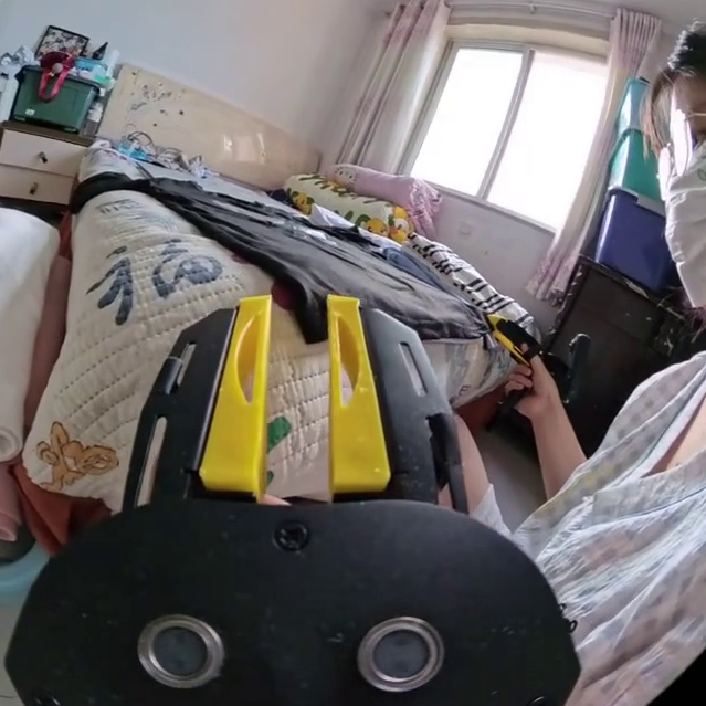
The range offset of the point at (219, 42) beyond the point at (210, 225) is 124.4 cm.
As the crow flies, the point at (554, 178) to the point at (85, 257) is 282.8 cm.
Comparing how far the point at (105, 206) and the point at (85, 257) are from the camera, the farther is the point at (105, 206).
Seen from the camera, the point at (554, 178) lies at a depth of 193.3 cm.
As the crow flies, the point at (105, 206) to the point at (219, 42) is 276.5 cm.
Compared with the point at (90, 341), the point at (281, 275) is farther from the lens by 8.5 cm.
